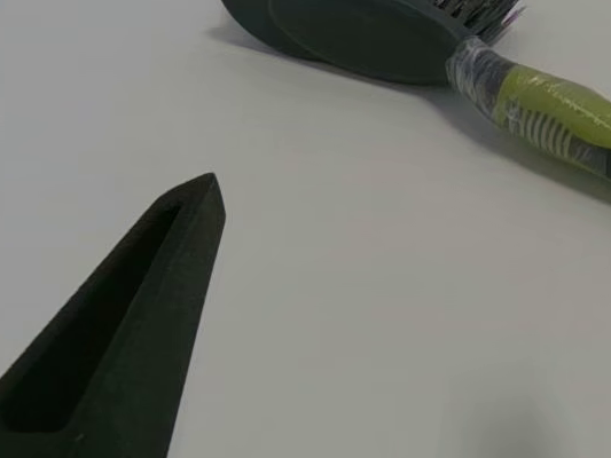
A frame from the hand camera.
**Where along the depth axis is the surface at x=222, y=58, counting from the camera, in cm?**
around 37.7 centimeters

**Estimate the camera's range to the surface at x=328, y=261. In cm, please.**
around 26.0 centimeters

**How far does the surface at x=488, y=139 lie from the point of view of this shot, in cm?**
around 29.4 centimeters

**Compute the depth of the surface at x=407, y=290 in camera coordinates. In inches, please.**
around 9.6 inches

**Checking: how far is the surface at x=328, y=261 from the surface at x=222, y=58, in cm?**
around 15.8 centimeters

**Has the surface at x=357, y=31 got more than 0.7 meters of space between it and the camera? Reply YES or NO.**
NO

